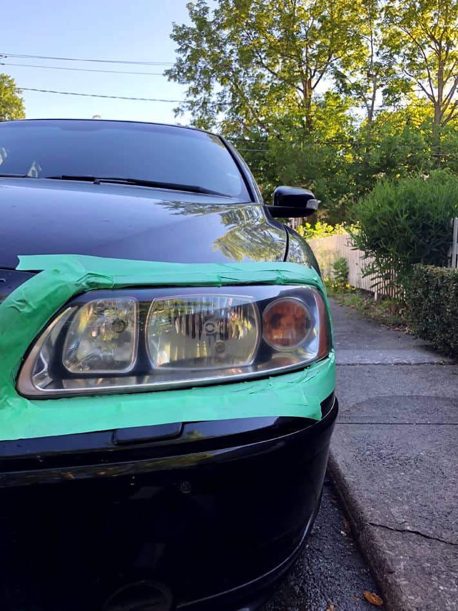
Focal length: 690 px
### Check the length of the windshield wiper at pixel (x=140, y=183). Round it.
Maybe 0.6 m.

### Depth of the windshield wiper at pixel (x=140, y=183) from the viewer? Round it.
2.2 m.

